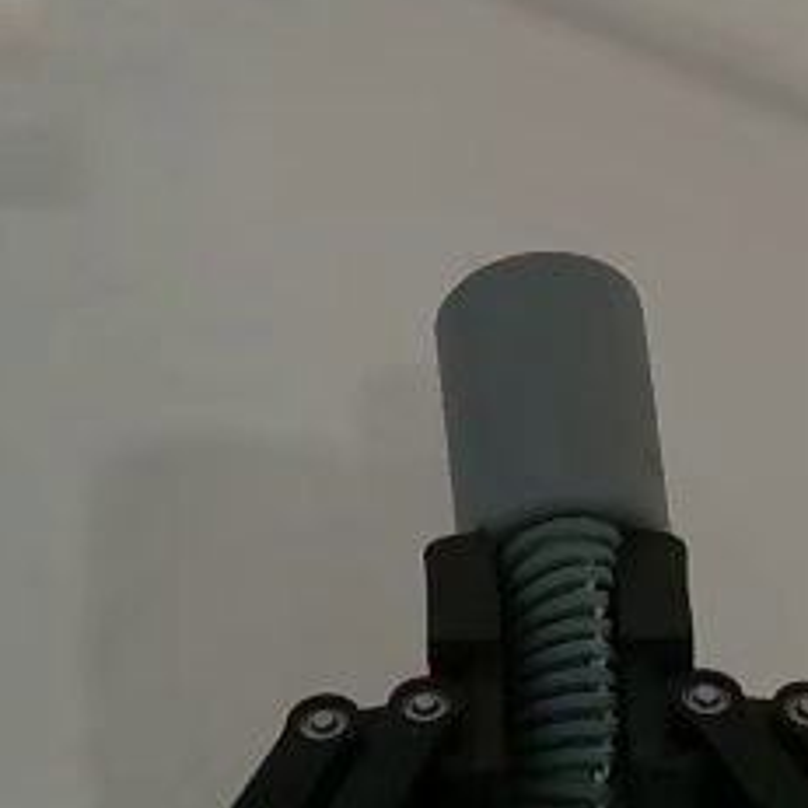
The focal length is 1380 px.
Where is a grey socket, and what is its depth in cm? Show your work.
Location: (547, 383)
Endpoints: (441, 408), (653, 383)
Span in pixels = √((653 − 441)² + (408 − 383)²) = 213 px
True span ≈ 2.6 cm
Depth = focal length × true span ÷ span in pixels = 1380 × 2.6 ÷ 213 = 16.8 cm
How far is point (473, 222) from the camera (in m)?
0.282
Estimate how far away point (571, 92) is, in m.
0.312
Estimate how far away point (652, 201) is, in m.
0.293
